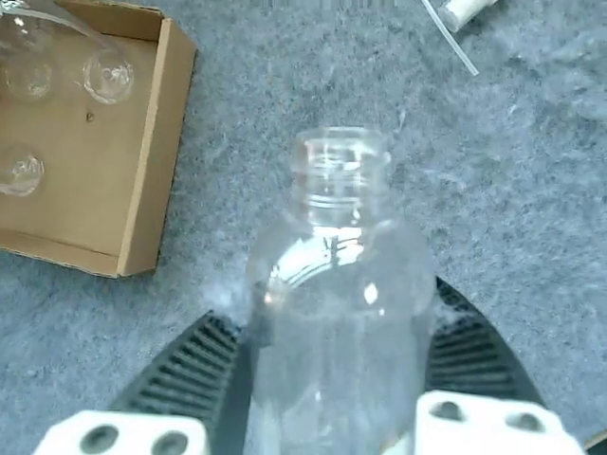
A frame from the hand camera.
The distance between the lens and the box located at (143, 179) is 10 in.
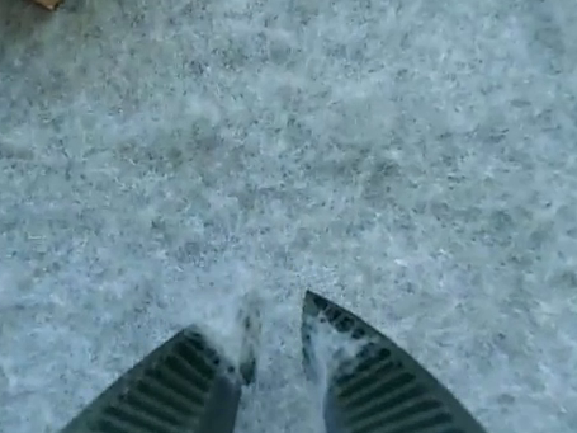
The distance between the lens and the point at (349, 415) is 4 in.
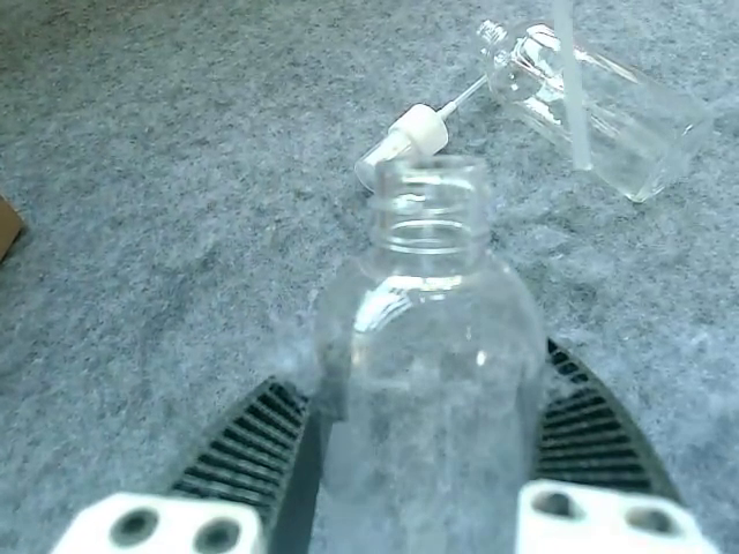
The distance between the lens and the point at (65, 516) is 7 in.
